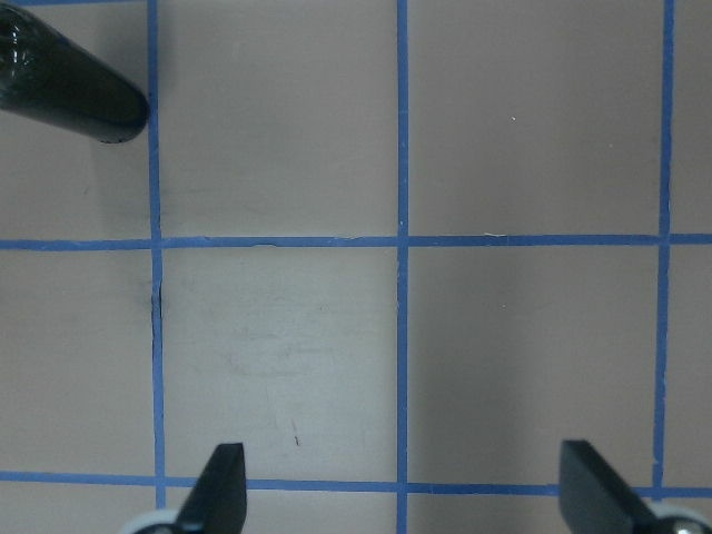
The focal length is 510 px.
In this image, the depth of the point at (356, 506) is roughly 501 millimetres.
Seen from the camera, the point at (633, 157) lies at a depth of 472 millimetres.
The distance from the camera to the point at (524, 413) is 487 millimetres.
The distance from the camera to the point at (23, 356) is 516 millimetres.
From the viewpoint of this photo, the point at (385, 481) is 499 millimetres away.
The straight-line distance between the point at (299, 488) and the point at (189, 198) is 303 millimetres.
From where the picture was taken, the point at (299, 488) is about 504 millimetres away.
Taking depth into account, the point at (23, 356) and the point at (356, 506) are 365 millimetres apart.
